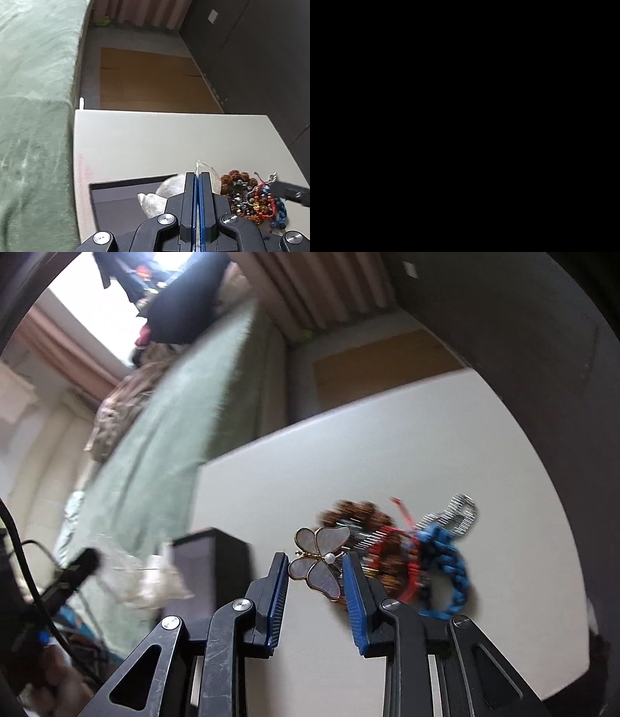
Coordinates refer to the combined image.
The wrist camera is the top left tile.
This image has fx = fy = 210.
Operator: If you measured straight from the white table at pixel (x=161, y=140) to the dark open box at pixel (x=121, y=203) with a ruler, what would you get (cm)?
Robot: 14.6 centimetres.
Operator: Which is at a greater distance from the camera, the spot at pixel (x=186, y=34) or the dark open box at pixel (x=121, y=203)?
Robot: The spot at pixel (x=186, y=34).
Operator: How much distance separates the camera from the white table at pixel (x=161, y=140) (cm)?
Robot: 34.2 centimetres.
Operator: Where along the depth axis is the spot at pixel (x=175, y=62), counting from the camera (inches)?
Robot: 55.4 inches.
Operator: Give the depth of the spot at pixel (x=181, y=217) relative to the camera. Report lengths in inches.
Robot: 3.2 inches.
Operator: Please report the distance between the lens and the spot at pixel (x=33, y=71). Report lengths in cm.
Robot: 36.4 centimetres.
